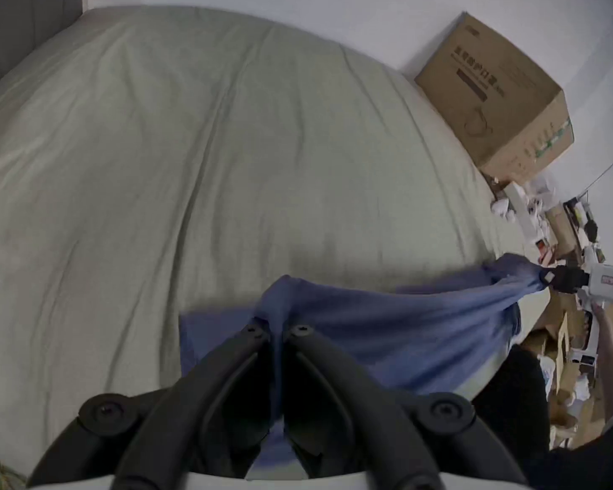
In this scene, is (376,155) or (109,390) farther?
(376,155)

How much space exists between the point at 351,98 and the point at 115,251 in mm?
554

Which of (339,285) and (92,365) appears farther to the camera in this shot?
(339,285)

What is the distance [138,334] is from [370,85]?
78.1 centimetres

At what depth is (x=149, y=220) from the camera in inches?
7.91

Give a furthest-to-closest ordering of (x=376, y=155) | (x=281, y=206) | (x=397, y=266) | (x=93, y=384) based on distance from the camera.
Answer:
(x=376, y=155) > (x=397, y=266) > (x=281, y=206) > (x=93, y=384)

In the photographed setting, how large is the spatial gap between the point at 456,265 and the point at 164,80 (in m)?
0.610

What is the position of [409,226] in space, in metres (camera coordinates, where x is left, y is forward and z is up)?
(-0.169, 0.371, 0.026)

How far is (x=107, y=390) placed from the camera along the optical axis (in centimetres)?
12.9

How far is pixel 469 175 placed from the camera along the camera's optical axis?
0.639 m

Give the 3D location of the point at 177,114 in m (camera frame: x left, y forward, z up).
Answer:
(0.178, 0.265, 0.181)

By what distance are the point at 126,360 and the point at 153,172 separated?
19.8 centimetres

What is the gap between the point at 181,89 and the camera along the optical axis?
288mm

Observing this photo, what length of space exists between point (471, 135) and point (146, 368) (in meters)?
1.124

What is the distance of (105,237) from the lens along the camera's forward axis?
0.173 metres

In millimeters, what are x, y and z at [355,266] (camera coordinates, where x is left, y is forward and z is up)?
(-60, 289, -27)

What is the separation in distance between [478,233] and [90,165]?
741 mm

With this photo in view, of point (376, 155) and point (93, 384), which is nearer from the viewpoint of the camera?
point (93, 384)

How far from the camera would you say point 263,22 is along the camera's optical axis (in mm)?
565

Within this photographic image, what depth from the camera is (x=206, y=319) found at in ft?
0.633

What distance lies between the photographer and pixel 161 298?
0.181 m

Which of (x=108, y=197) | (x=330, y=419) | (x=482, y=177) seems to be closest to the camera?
(x=330, y=419)

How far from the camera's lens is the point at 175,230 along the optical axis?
210mm
